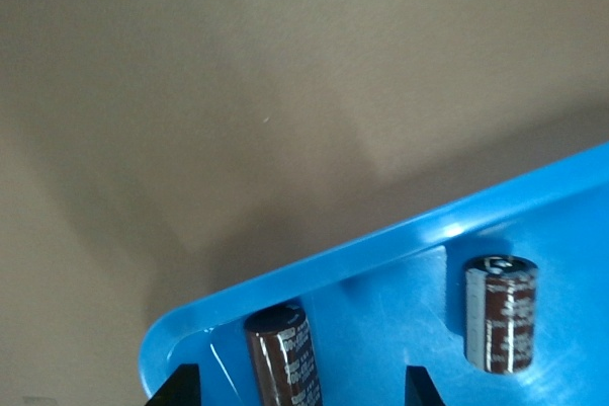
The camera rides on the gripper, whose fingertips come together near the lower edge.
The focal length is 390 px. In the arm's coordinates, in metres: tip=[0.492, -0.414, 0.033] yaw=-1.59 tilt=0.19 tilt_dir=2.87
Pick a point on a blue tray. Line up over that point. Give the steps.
Blue tray: at (378, 296)
Going straight down, the gripper lands at: (306, 365)
Gap right in the picture ~ 0.034 m
Gap up in the picture ~ 0.027 m
Picture right, in the arm's axes = (cos(yaw), sin(yaw)) = (cos(-1.59), sin(-1.59)) = (-0.019, -1.000)
Picture up, in the arm's axes = (-sin(yaw), cos(yaw)) = (1.000, -0.019)
Move = gap right * picture right + gap up * picture up = 0.034 * (-0.019, -1.000) + 0.027 * (1.000, -0.019) = (0.026, -0.035) m
New position = tip + move = (0.492, -0.414) + (0.026, -0.035) = (0.518, -0.449) m
Distance to move = sqrt(0.026**2 + (-0.035)**2) = 0.044 m
Lined up to begin with (within 0.02 m)? 0.044 >= 0.02, so no
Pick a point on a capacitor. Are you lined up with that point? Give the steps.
Capacitor: at (277, 331)
Going straight down, the gripper lands at: (306, 365)
Gap right in the picture ~ -0.011 m
Gap up in the picture ~ 0.022 m
Picture right, in the arm's axes = (cos(yaw), sin(yaw)) = (cos(-1.59), sin(-1.59)) = (-0.019, -1.000)
Picture up, in the arm's axes = (-sin(yaw), cos(yaw)) = (1.000, -0.019)
Move = gap right * picture right + gap up * picture up = -0.011 * (-0.019, -1.000) + 0.022 * (1.000, -0.019) = (0.022, 0.011) m
New position = tip + move = (0.492, -0.414) + (0.022, 0.011) = (0.514, -0.403) m
Distance to move = sqrt(0.022**2 + 0.011**2) = 0.025 m
Lined up (within 0.02 m)? 0.025 >= 0.02, so no
